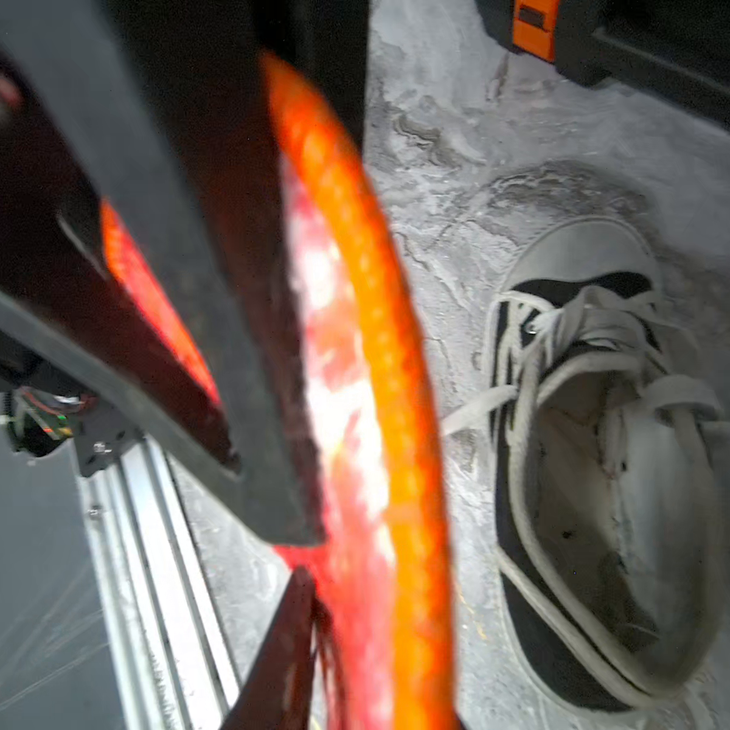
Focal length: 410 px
(1) what depth is the shoe at
1: 0.401 m
2: 0.218 m
3: 0.740 m
Solution: 2
(2) L/R offset to the shoe from the tips?
1: left 0.135 m
2: right 0.135 m
Solution: 2
